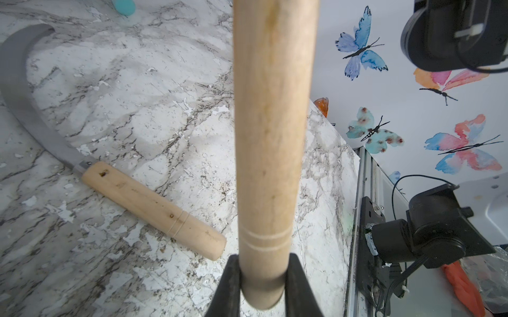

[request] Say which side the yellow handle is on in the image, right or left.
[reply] Left
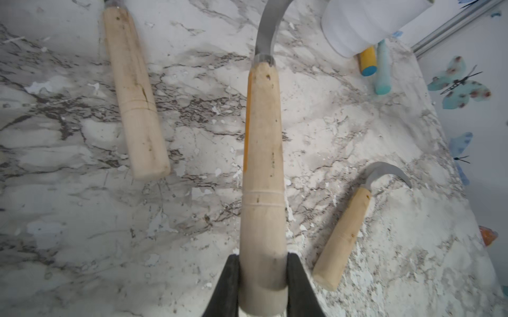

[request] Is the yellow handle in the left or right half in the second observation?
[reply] Right
